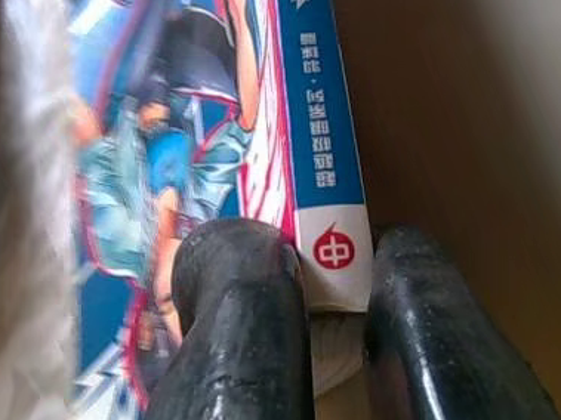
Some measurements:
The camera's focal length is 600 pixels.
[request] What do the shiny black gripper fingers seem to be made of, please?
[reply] Rubber or a similar material
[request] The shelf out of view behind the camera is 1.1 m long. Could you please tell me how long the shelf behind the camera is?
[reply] The shelf behind the camera is 1.1 m long.
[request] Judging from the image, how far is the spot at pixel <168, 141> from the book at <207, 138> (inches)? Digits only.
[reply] 0.8
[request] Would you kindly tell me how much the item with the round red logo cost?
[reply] Can't tell from the photo
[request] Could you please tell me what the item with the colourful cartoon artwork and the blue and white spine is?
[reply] A book
